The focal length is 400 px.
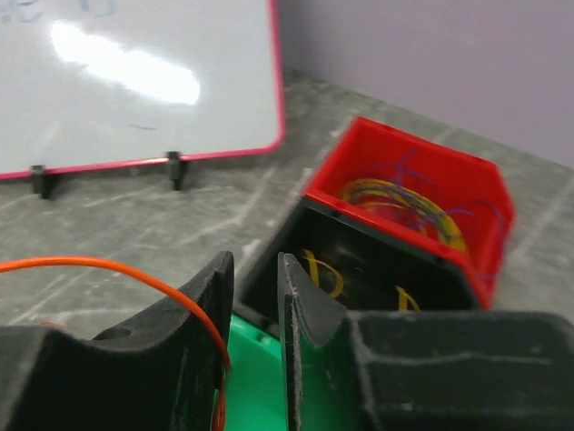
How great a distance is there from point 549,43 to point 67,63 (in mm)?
504

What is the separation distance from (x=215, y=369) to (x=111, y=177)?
1.340 feet

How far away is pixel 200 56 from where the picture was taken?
1.367 ft

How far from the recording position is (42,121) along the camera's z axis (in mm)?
423

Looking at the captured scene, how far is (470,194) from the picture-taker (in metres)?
0.398

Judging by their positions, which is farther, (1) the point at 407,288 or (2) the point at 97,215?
(2) the point at 97,215

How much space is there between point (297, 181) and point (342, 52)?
0.199 m

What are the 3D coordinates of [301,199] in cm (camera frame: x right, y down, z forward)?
(1.3, -1.4, 34.3)

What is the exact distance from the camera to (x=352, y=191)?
428 millimetres

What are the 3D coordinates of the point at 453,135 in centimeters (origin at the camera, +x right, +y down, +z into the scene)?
(21.0, -10.1, 50.4)

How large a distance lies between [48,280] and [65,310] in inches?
1.62

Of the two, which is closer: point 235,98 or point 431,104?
point 235,98

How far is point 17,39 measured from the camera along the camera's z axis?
416 mm

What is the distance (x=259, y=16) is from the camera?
412 millimetres

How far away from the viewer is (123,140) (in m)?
0.424

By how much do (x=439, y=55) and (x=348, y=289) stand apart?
0.298 metres

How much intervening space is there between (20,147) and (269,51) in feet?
0.973

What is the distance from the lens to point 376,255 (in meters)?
0.339

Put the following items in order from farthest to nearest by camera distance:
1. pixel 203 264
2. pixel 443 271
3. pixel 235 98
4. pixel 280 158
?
pixel 280 158 > pixel 235 98 > pixel 203 264 > pixel 443 271

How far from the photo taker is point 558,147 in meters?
0.467

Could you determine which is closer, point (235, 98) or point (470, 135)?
point (235, 98)

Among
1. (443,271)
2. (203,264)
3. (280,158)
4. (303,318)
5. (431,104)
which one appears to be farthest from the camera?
(431,104)

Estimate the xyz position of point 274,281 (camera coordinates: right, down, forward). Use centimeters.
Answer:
(-1.0, 5.4, 32.3)
